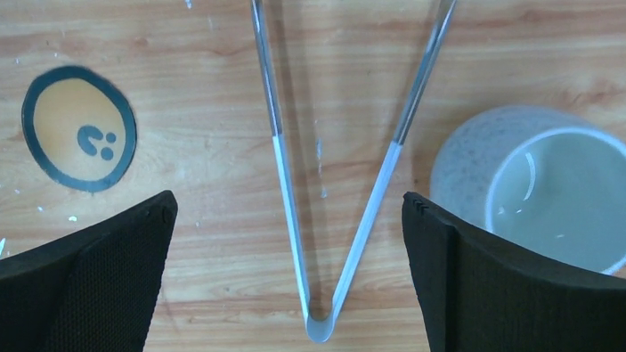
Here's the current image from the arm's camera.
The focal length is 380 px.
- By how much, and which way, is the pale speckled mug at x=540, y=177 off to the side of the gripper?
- right 16.4 cm
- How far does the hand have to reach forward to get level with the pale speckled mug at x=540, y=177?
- about 7.1 cm
